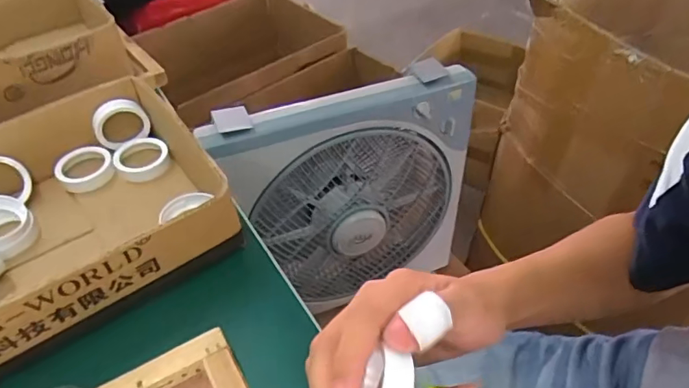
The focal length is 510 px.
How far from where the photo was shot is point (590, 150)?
0.695 m

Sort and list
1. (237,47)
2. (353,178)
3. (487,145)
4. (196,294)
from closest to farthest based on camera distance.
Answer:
(196,294) < (353,178) < (487,145) < (237,47)

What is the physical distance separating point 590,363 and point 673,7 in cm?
89.9

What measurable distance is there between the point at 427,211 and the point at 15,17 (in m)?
0.651

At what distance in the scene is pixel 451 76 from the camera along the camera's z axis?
661mm

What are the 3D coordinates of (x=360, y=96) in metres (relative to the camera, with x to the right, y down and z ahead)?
(0.020, -0.123, 0.639)

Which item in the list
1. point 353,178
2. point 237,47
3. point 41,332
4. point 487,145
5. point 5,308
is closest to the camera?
point 5,308

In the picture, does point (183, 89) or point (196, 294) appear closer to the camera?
point (196, 294)

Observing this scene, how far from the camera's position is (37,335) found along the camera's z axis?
1.188 ft

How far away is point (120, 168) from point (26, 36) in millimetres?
379

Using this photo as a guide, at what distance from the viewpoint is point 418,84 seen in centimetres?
65.0

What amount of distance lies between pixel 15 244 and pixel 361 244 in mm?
426

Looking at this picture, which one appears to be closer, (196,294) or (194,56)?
(196,294)

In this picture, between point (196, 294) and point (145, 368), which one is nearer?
point (145, 368)

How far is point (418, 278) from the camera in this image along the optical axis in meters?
0.289

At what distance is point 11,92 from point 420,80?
0.475 m

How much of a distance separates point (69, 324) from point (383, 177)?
1.466 ft

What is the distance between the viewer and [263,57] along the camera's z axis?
1.630 meters

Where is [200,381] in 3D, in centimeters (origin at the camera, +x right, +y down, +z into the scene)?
(-10.3, 13.4, 36.4)

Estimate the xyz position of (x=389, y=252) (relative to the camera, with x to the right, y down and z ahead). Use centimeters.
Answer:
(7.3, 9.5, 82.4)

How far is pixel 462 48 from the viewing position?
164.8 centimetres

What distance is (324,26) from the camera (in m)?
1.562

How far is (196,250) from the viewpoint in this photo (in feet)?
1.368
